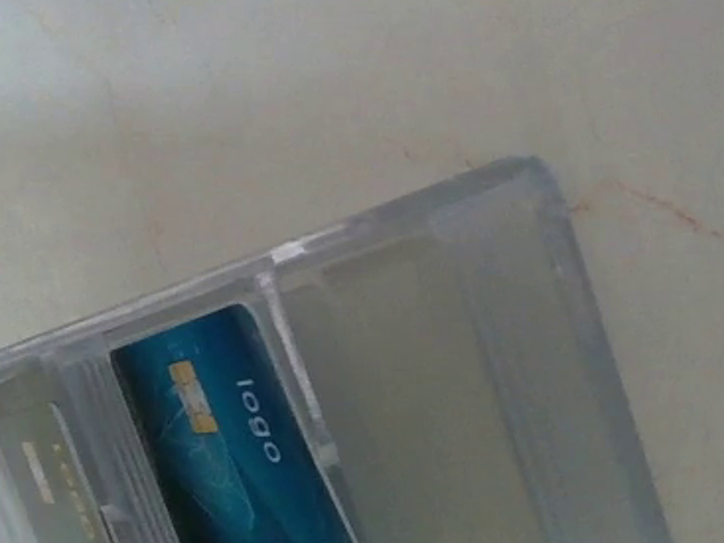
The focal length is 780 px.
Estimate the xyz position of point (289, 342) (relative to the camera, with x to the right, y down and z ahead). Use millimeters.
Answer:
(-14, 14, 147)

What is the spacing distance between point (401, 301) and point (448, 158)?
0.089ft

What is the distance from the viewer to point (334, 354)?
146 millimetres

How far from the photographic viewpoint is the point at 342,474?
0.481 feet

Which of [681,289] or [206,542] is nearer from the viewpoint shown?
[206,542]

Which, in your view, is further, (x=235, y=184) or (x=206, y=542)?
(x=235, y=184)

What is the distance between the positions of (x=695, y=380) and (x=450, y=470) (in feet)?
0.16

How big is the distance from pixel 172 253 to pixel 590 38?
0.09m

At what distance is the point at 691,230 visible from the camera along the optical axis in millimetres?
134

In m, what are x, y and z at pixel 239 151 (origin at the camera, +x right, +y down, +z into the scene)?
(-0.023, -0.022, 0.148)

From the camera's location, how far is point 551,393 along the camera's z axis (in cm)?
14.0

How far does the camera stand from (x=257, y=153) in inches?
5.79

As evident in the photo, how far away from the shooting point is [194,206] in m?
0.15

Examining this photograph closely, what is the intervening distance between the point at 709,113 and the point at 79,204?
11.7cm

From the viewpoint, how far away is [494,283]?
0.14 metres

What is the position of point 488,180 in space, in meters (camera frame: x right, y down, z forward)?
(0.023, -0.016, 0.140)

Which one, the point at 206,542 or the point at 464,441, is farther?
the point at 464,441

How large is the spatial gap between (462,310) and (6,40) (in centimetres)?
10.1

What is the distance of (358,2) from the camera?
0.468 feet

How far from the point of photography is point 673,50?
13.3 cm

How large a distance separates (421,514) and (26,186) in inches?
3.89
